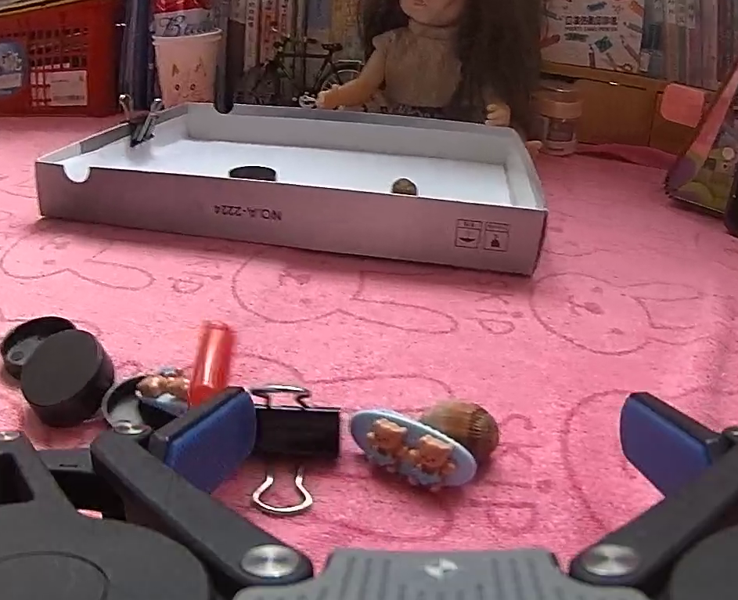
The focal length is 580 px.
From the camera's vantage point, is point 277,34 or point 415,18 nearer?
point 415,18

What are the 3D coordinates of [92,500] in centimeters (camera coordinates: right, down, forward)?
(-4.6, 3.3, 8.4)

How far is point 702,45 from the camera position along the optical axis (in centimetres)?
53.5

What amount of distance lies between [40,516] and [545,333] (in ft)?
0.712

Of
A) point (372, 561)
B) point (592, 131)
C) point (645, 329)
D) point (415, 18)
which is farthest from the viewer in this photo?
point (592, 131)

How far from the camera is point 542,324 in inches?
9.92

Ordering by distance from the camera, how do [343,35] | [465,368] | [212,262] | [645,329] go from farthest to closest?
[343,35] → [212,262] → [645,329] → [465,368]

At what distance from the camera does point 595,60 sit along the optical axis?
55.7 centimetres

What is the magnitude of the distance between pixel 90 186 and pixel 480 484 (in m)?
0.270

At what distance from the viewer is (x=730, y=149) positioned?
15.19 inches

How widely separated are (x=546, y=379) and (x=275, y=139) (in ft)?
1.225

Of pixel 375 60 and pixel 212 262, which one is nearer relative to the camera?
pixel 212 262

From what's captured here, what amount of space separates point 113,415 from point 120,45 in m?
0.615

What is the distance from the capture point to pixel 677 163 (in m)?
0.416

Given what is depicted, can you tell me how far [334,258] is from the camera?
11.88 inches

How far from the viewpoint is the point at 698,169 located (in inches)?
16.04

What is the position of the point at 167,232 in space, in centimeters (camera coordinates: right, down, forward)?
(-11.4, -3.6, 31.4)

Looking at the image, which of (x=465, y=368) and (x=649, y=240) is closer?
(x=465, y=368)

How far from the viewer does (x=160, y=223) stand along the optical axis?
0.312 m

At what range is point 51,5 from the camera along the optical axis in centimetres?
57.4

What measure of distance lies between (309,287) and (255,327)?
0.044m

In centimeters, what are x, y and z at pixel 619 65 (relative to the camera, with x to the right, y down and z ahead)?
(26.8, -25.3, 55.4)

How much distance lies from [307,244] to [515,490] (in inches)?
7.09
